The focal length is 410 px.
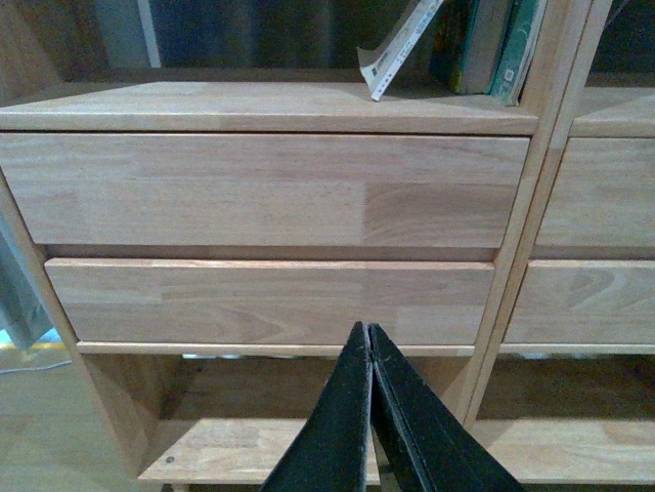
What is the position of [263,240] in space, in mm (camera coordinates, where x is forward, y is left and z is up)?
(469, 73, 13)

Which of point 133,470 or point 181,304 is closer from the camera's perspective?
point 181,304

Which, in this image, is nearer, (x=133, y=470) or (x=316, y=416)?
(x=316, y=416)

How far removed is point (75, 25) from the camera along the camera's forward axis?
0.559 m

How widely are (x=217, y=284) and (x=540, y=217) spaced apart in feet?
1.262

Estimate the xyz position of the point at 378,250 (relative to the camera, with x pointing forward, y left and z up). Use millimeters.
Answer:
(485, -60, 1)

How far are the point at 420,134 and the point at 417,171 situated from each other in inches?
1.46

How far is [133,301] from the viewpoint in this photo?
51.8cm

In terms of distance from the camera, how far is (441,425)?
67mm

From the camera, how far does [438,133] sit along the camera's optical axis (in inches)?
16.03

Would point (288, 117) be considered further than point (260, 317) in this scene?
No

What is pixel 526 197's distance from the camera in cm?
43.7

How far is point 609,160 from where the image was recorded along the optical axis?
41.9 centimetres

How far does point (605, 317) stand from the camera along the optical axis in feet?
1.755

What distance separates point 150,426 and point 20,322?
1.732 feet

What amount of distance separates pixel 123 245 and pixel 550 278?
0.519m

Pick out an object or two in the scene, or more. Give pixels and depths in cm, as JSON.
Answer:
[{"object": "white book", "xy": [399, 49], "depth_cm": 42.8}, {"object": "teal book", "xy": [517, 52], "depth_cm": 42.0}]

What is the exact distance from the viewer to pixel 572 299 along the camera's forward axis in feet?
1.703
